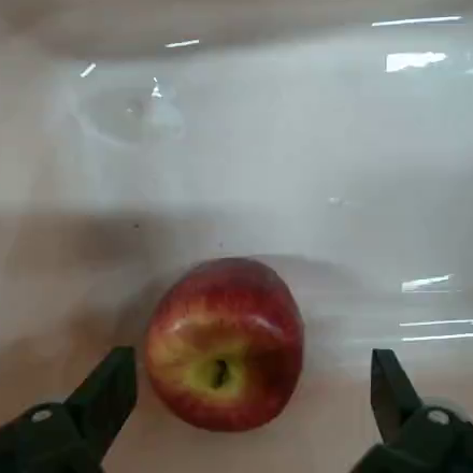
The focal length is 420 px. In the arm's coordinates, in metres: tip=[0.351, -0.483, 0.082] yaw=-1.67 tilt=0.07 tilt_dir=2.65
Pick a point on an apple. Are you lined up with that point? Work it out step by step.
Apple: pixel (225, 332)
Where the gripper would land: (260, 335)
Gap right in the image ≈ -0.014 m
Gap up in the image ≈ 0.002 m
Image right, in the arm's axes = (cos(yaw), sin(yaw)) = (cos(-1.67), sin(-1.67)) = (-0.099, -0.995)
Image up, in the arm's axes = (-sin(yaw), cos(yaw)) = (0.995, -0.099)
Move = gap right × image right + gap up × image up = -0.014 × (-0.099, -0.995) + 0.002 × (0.995, -0.099) = (0.003, 0.014) m
Goal = tip + move = (0.351, -0.483) + (0.003, 0.014) = (0.354, -0.469) m
Distance to move = √(0.003² + 0.014²) = 0.014 m
Lined up (within 0.02 m)? 0.014 < 0.02, so yes
